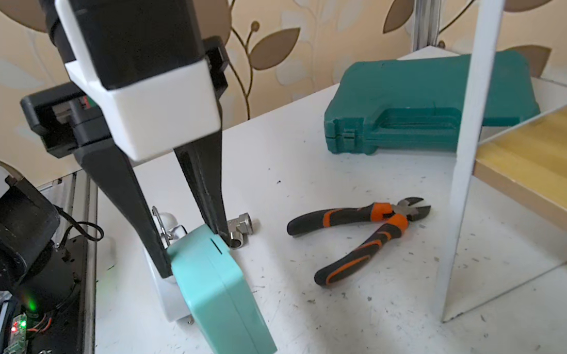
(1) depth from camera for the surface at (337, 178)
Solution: 49.1 cm
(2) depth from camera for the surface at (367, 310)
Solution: 33.2 cm
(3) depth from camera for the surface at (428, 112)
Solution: 50.5 cm
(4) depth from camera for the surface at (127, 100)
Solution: 9.6 cm
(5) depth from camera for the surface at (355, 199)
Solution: 45.4 cm
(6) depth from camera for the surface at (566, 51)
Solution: 60.8 cm
